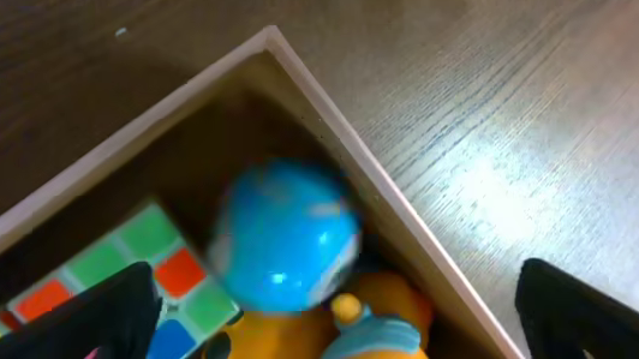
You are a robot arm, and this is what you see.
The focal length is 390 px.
Tell me the width of the small blue ball at pixel x=282, y=252 in the real world. No need to be exact. Spell it out. Answer: Sixty millimetres.
Calculate the distance from the multicoloured cube at pixel x=145, y=240 to the small blue ball at pixel x=282, y=252. No need to be exact. Spell it out. Answer: Fifty-two millimetres.
